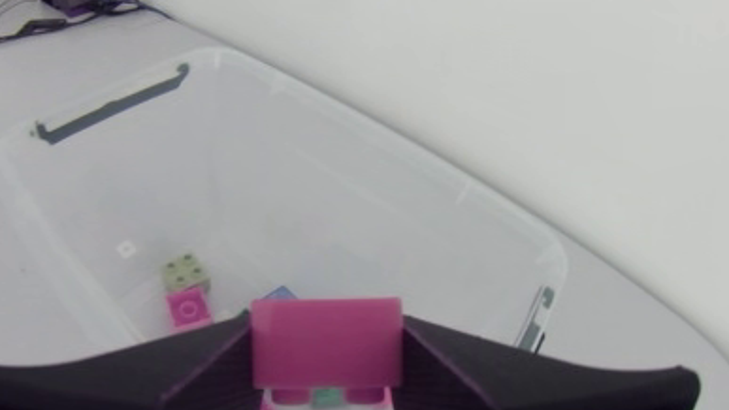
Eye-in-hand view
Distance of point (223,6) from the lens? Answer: Maybe 25.9 inches.
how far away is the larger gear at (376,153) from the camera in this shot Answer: I can't spot any larger gear.
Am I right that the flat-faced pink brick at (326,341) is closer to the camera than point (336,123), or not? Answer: Yes
